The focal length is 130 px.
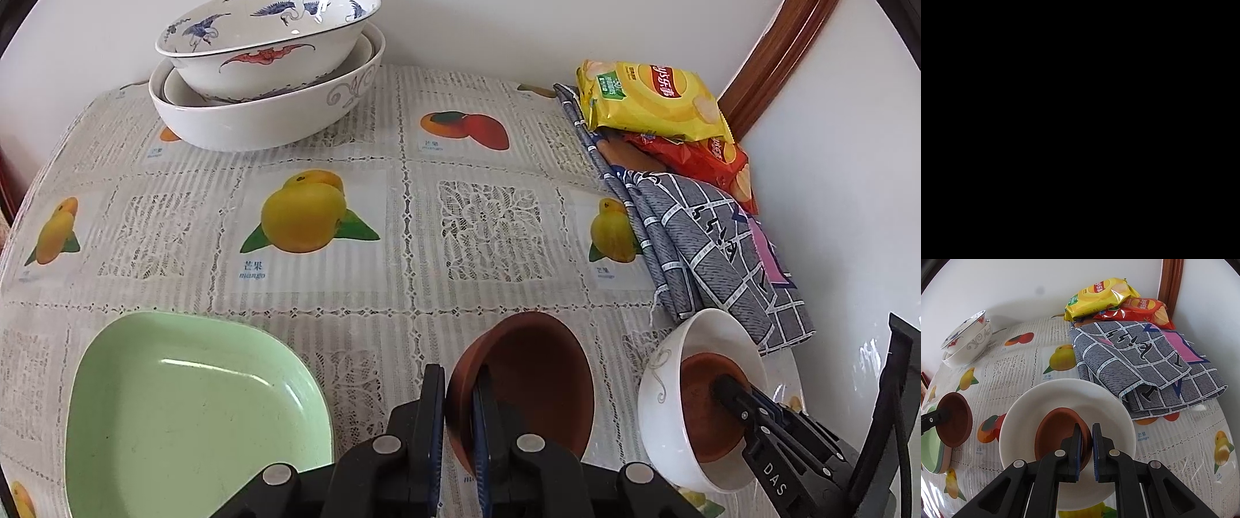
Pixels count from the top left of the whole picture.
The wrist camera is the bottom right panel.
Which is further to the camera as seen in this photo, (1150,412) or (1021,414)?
(1150,412)

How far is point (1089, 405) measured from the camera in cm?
13.6

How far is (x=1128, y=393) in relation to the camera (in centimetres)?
16.1

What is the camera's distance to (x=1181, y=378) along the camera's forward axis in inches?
6.77

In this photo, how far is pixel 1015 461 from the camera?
0.064 meters

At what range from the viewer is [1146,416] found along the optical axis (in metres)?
0.150

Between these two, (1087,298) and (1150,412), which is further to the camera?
(1087,298)

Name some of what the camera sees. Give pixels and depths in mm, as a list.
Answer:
- white bowl [1063,401]: 142 mm

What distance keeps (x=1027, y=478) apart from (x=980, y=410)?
0.653 feet

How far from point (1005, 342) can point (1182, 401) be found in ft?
1.350

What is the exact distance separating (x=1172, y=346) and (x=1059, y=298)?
35.3 centimetres

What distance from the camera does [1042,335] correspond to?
306 mm

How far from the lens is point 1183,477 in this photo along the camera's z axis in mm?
105

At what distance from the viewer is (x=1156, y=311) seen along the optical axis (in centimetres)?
23.3

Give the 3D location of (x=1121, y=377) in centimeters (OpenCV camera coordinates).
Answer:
(3.9, -1.1, 12.2)

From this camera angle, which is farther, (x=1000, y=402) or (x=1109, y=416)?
(x=1000, y=402)

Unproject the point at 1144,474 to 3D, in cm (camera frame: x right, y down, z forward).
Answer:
(3.6, 4.9, 5.8)

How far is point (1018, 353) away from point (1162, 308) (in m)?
0.350
